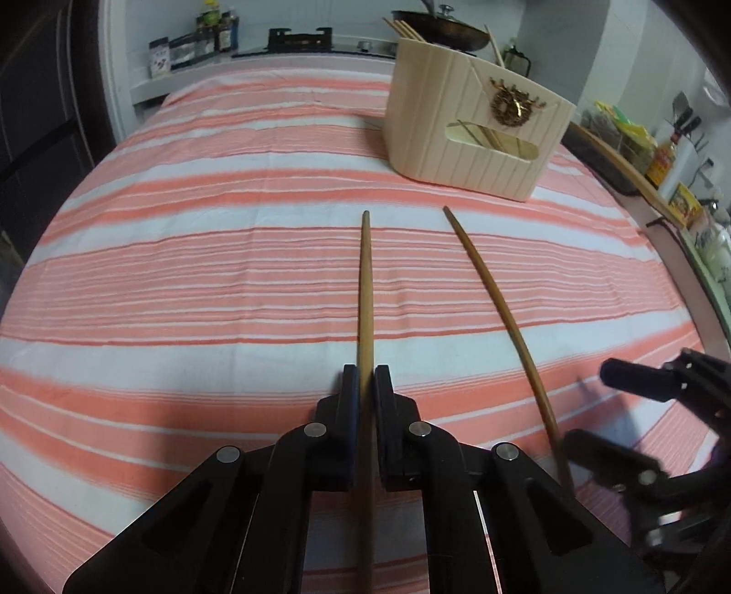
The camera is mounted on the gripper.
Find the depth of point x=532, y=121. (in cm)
17.0cm
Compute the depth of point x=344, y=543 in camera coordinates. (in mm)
83mm
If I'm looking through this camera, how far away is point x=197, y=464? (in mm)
91mm
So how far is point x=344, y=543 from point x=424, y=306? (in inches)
5.0in
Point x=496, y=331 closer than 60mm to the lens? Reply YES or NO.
NO
